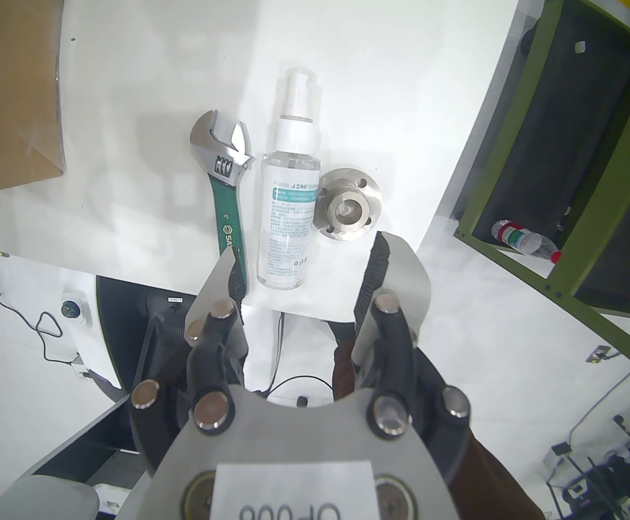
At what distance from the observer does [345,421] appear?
0.056 metres

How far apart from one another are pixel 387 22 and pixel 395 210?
124mm

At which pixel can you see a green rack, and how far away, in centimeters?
(540,146), 59.3 centimeters

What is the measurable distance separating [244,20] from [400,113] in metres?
0.117

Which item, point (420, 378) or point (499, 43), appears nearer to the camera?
point (420, 378)

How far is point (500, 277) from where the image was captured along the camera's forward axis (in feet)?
3.027

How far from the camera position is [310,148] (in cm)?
14.7

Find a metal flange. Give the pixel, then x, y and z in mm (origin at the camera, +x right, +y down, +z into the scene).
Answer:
(349, 203), at (33, -34, 170)

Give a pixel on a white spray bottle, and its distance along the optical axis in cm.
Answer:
(288, 208), 15.2 cm

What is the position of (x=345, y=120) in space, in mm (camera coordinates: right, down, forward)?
(29, -91, 162)

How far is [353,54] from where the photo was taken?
0.145 metres

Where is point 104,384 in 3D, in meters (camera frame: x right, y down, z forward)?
(-0.615, 0.412, 0.697)

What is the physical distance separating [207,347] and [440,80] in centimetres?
20.4

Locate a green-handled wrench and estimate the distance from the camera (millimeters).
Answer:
[225,197], 181 millimeters

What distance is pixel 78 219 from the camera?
200 mm

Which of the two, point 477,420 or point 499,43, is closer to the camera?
point 499,43

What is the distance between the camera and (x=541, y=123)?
0.570 metres

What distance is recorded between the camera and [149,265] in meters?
0.217

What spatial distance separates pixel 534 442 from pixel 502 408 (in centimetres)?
62.1

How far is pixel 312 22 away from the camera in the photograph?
0.139 metres

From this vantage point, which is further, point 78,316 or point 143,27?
point 78,316
